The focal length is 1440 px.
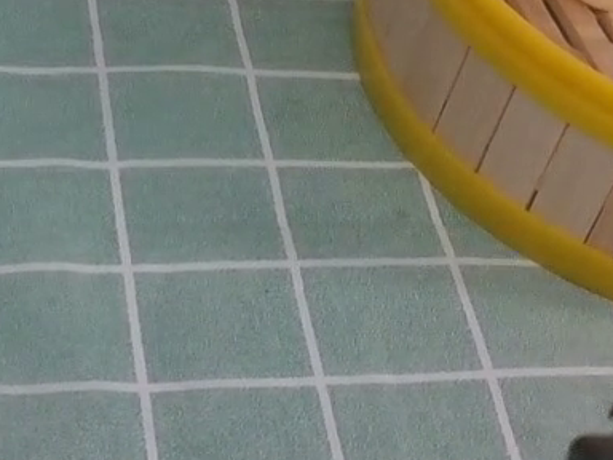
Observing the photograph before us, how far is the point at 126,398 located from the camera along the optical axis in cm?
36.9

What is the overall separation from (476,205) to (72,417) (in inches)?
5.54

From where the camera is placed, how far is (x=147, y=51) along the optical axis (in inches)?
17.97

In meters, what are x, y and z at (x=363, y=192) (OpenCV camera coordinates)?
(0.017, -0.011, 0.435)

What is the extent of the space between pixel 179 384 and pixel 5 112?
108 mm

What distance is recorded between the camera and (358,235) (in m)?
0.423

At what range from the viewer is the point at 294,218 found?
0.423 meters

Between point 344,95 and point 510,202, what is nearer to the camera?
point 510,202

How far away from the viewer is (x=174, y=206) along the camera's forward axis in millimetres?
416

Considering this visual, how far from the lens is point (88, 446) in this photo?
0.357 meters

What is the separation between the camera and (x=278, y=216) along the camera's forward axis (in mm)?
422

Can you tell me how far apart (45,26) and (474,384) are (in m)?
0.177

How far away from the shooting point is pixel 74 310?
383mm

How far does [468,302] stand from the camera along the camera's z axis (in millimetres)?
415

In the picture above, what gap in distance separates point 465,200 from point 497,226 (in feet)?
0.040

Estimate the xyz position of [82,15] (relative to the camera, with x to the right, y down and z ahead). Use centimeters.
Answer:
(-7.3, -7.0, 46.2)

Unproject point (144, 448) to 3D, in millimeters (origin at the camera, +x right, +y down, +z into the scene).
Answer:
(-41, 55, 361)

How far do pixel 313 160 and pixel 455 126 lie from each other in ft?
0.147

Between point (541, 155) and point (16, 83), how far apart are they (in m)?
0.158
